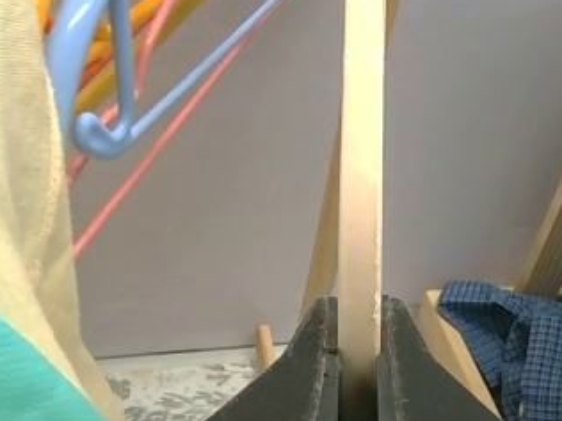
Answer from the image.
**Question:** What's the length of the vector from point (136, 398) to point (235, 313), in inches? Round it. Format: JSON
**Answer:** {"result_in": 5}

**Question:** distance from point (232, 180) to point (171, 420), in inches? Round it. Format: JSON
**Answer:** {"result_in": 9}

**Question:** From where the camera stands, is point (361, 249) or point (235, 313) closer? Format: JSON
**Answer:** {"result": "point (361, 249)"}

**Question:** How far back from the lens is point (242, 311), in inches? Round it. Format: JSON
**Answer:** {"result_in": 27}

